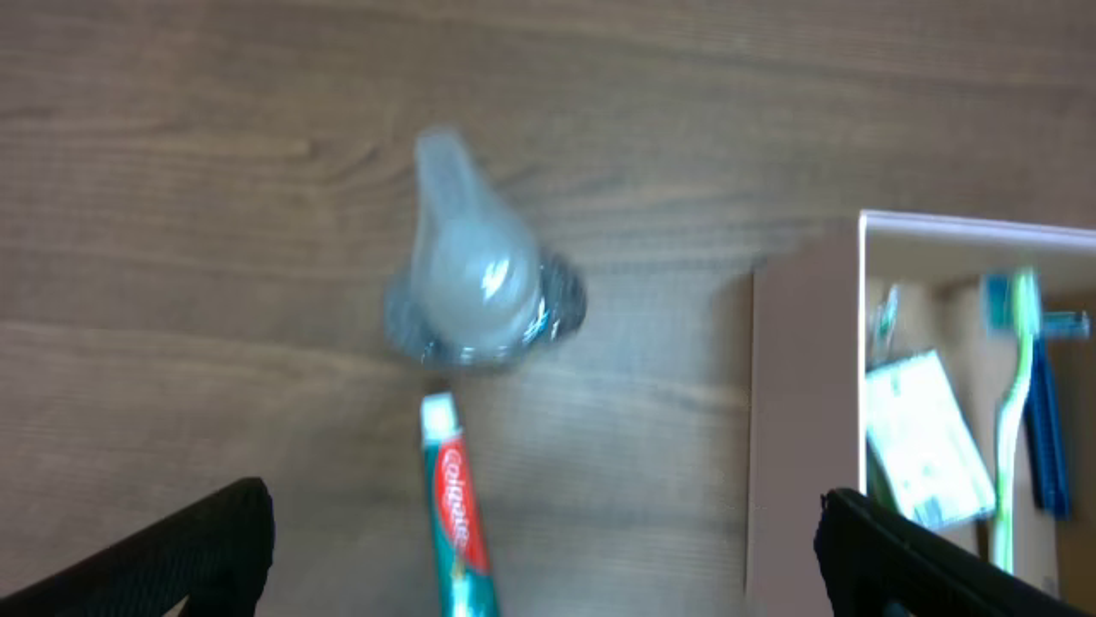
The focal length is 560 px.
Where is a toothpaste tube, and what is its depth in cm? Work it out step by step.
Location: (466, 583)
Endpoints: (431, 510), (475, 503)
Apparent span = sqrt((475 - 431)^2 + (510 - 503)^2) = 45 px
Physical span: about 2.3 cm
Distance from the camera = focal length * physical span / apparent span = 560 * 2.3 / 45 = 28.6 cm
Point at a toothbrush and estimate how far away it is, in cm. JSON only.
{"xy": [1024, 307], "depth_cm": 28.1}
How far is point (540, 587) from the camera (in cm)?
29.9
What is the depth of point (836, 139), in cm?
35.1
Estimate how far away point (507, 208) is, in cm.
32.9
